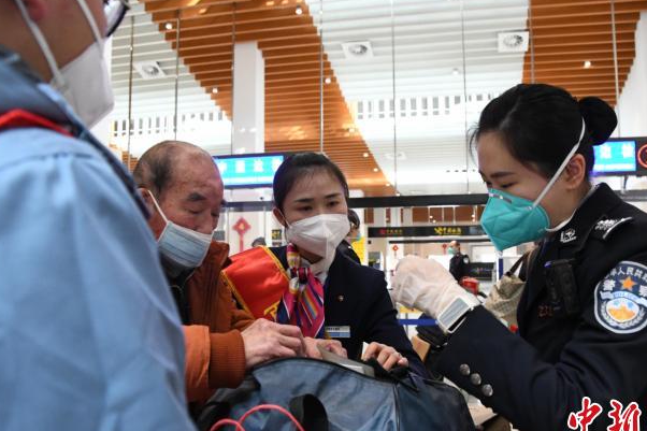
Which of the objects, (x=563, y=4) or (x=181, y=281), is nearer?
(x=181, y=281)

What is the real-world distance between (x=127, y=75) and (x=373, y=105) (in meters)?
4.96

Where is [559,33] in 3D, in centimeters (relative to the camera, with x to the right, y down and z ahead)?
(375, -288, 825)

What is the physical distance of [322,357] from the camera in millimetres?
1183

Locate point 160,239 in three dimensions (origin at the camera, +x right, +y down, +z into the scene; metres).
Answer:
(-0.49, 0.07, 1.56)

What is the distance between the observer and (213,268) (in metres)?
1.58

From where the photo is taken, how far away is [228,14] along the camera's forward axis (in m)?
8.06

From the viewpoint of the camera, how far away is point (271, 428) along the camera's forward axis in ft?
2.99

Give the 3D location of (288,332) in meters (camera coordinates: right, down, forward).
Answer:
(-0.08, 0.27, 1.17)

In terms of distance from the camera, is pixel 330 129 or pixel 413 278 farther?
pixel 330 129

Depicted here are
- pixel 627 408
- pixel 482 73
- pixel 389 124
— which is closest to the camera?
pixel 627 408

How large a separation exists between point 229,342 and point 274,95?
391 inches

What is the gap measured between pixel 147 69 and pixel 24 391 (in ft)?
33.8

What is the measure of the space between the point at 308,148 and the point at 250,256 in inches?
483

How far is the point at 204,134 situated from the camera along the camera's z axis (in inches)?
471

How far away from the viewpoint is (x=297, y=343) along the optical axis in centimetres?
114

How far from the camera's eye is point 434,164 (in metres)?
14.4

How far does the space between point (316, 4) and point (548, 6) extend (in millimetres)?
3387

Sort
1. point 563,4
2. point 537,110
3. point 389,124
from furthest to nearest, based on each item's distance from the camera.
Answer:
point 389,124
point 563,4
point 537,110

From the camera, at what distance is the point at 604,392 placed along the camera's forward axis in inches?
41.3

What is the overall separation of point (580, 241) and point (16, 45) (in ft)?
3.96

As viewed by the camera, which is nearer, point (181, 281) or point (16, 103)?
point (16, 103)

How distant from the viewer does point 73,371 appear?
0.37 meters
